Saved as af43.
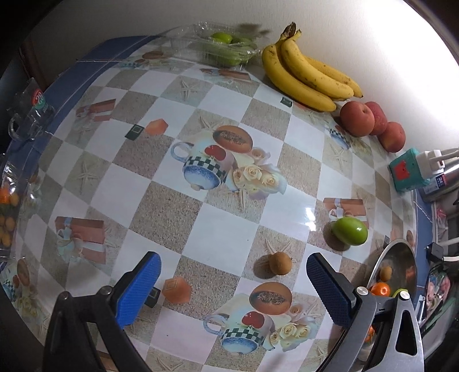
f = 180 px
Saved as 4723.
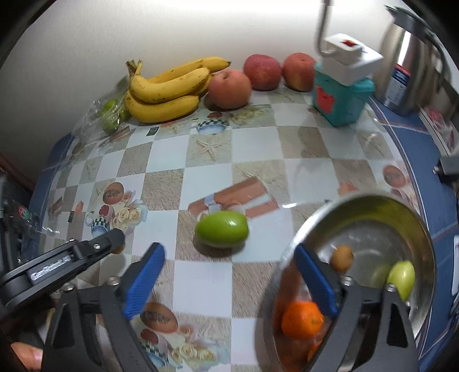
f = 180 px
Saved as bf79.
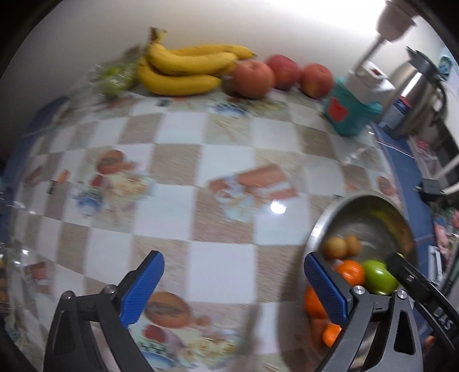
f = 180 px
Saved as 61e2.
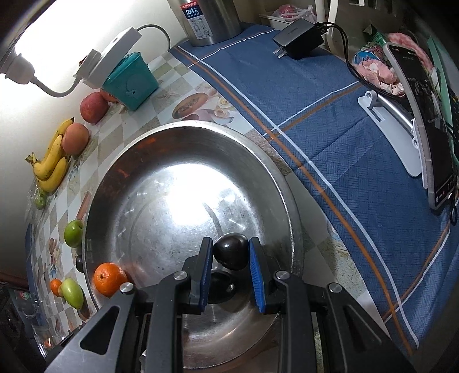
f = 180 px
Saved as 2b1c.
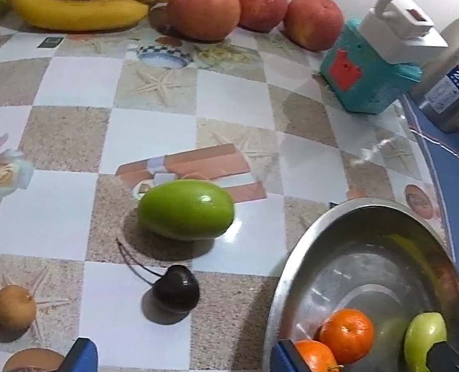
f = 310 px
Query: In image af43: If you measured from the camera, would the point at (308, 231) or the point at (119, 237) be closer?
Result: the point at (119, 237)
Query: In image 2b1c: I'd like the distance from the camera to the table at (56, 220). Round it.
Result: approximately 0.17 m
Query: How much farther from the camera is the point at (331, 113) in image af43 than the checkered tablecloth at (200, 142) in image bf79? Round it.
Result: 0.06 m
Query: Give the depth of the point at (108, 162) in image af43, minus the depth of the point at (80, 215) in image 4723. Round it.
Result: -0.06 m
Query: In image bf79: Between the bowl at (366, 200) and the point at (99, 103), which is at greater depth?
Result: the point at (99, 103)
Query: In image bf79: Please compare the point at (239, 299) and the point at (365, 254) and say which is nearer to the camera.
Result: the point at (239, 299)
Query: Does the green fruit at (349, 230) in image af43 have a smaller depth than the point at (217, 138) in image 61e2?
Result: no
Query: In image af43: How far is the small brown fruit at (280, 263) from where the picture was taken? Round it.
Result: approximately 0.17 m
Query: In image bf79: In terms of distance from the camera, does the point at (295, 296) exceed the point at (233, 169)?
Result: no
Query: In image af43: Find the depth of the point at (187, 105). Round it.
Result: approximately 0.22 m
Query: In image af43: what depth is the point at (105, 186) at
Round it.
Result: approximately 0.17 m
